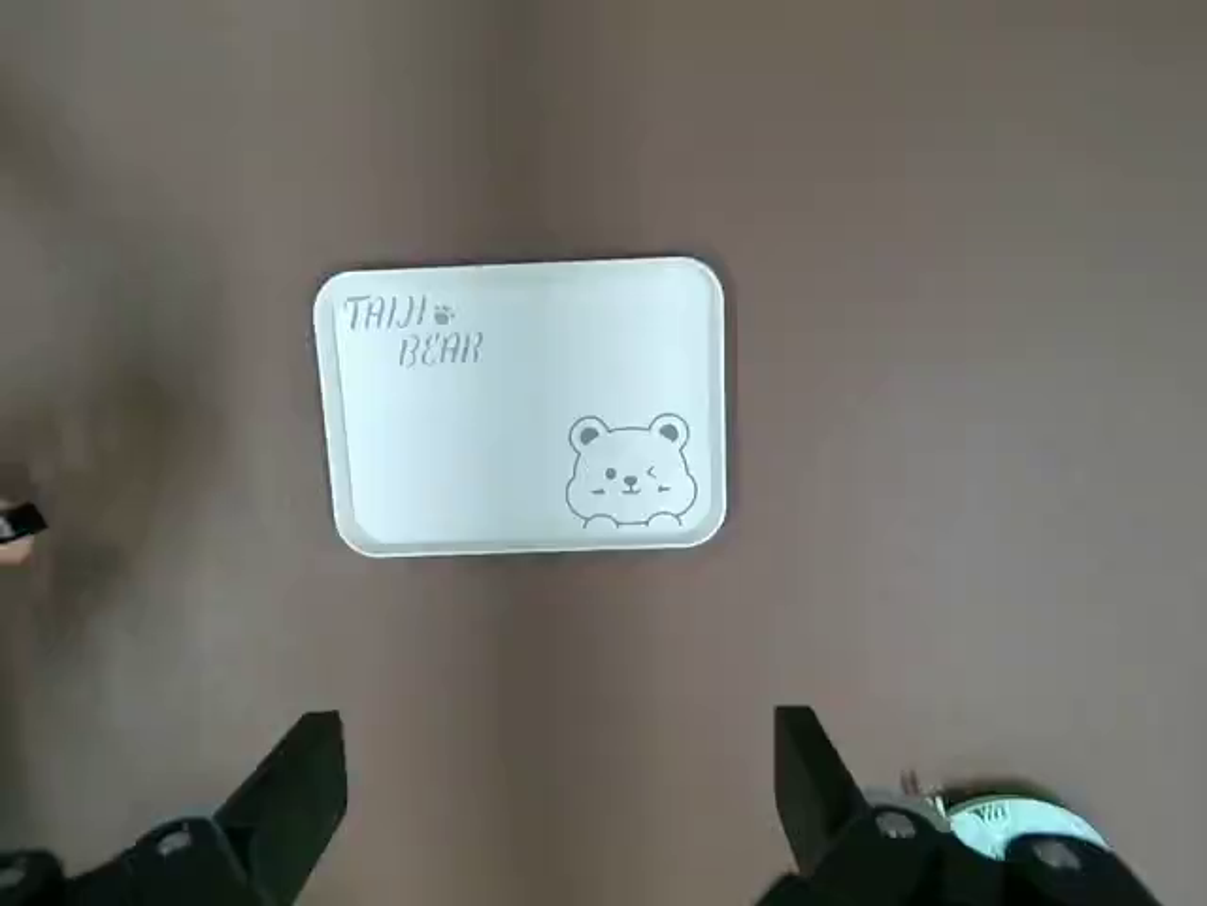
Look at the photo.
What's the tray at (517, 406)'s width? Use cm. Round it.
I'd put it at 31 cm.
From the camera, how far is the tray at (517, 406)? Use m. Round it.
Its depth is about 0.56 m.
